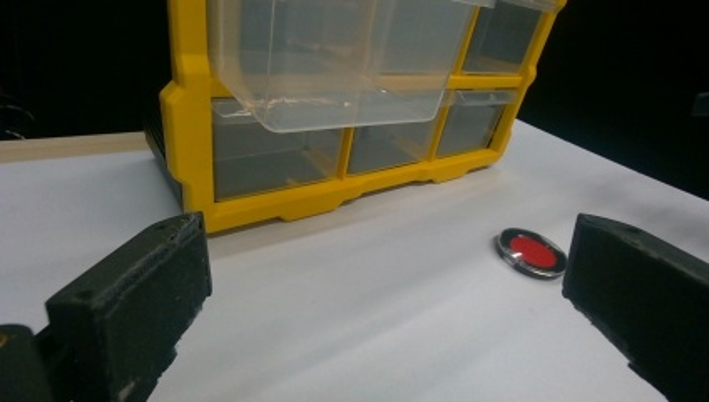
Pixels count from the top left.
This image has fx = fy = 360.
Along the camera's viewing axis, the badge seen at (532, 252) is 0.325 m out.
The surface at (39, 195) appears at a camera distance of 0.286 m.
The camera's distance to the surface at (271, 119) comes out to 0.166 m.
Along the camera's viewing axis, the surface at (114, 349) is 0.055 m out.
